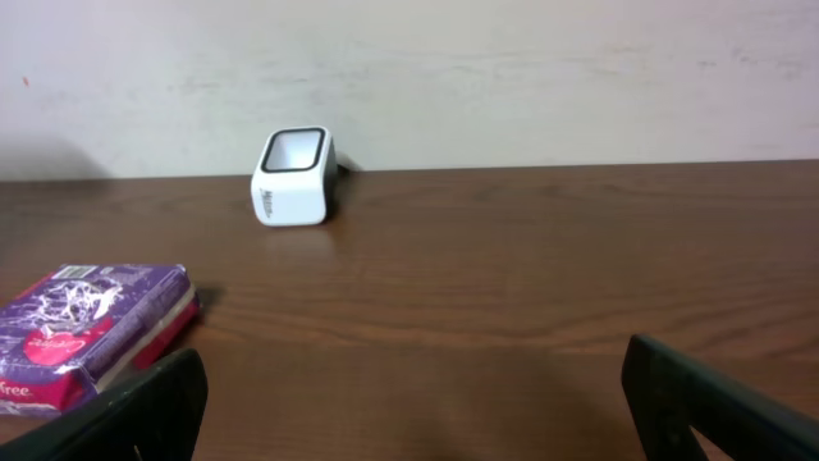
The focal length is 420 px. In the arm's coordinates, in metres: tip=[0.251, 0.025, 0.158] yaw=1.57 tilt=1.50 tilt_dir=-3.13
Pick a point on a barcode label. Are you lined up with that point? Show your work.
Barcode label: at (72, 270)
Spot straight below the gripper: below the picture
Gap right in the picture ≈ -0.298 m
Gap up in the picture ≈ 0.221 m
Picture right, in the arm's axes = (cos(yaw), sin(yaw)) = (cos(1.57), sin(1.57)) = (0.001, 1.000)
Picture up, in the arm's axes = (-sin(yaw), cos(yaw)) = (-1.000, 0.001)
Move = gap right · picture right + gap up · picture up = -0.298 · (0.001, 1.000) + 0.221 · (-1.000, 0.001) = (-0.221, -0.298) m
New position = tip + move = (0.251, 0.025) + (-0.221, -0.298) = (0.030, -0.273) m
Distance to move = √((-0.221)² + (-0.298)²) = 0.371 m
Lined up (within 0.02 m)? 0.371 ≥ 0.02, so no
